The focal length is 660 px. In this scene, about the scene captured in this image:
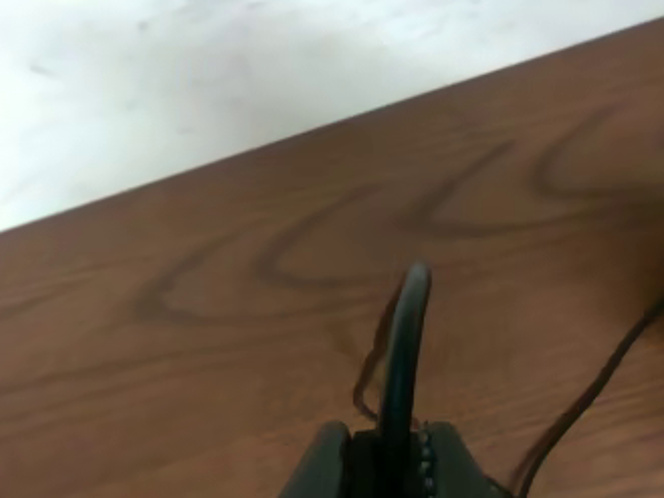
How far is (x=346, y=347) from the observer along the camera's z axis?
43.2cm

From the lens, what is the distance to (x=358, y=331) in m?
0.43

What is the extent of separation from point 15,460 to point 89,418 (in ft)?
0.17

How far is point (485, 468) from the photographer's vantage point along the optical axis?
0.38m

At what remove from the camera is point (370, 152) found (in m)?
0.49

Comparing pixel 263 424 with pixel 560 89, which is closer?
pixel 263 424

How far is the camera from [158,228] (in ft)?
1.63

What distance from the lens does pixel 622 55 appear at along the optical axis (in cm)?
48.9

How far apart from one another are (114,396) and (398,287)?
0.20m

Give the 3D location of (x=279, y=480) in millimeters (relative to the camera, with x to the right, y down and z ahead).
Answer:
(-30, 140, 404)

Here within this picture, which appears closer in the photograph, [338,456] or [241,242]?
[338,456]

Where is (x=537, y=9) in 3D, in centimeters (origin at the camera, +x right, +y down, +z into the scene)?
(14.9, -17.3, 45.6)

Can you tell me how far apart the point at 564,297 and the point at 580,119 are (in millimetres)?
143

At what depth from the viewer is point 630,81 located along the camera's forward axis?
47.8 centimetres

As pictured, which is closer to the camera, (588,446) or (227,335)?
(588,446)

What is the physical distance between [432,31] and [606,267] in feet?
0.66

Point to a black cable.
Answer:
(616,357)

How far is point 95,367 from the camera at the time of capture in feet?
1.50
